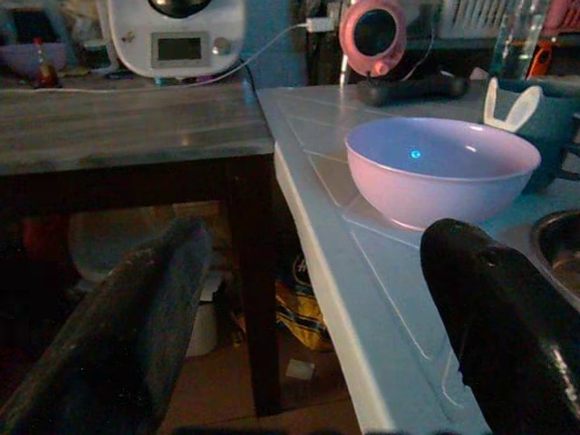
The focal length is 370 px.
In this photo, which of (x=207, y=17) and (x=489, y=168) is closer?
(x=489, y=168)

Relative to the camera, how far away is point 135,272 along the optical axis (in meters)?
0.068

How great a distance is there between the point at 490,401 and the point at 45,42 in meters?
1.122

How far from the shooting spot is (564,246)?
0.247 metres

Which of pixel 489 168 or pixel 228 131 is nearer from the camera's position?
pixel 489 168

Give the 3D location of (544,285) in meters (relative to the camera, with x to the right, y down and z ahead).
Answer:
(0.045, 0.012, 0.066)

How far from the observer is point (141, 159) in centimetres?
44.1

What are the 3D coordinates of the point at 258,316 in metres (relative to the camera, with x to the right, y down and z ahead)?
(-0.064, 0.179, 0.673)

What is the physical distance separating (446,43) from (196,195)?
1.975ft

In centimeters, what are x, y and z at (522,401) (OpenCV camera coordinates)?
(3.8, 3.0, 6.1)

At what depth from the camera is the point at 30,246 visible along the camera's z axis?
939 mm

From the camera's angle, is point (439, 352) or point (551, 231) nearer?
point (439, 352)

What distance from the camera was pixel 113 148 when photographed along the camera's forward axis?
44.5cm

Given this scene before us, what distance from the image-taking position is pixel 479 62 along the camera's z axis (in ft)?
2.545

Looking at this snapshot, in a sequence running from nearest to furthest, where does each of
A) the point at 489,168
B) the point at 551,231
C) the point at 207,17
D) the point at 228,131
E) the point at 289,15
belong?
the point at 551,231, the point at 489,168, the point at 228,131, the point at 207,17, the point at 289,15

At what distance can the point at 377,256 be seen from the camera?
259mm

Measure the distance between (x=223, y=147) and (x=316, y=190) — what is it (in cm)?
16.4

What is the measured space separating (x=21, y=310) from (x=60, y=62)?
0.637 metres

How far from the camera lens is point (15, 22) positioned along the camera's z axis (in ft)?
2.785

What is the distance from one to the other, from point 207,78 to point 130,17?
0.190 m

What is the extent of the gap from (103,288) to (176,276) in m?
0.014

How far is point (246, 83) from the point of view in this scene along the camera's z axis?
73.6 centimetres

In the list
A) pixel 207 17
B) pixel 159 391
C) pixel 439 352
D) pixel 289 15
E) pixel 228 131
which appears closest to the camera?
pixel 159 391
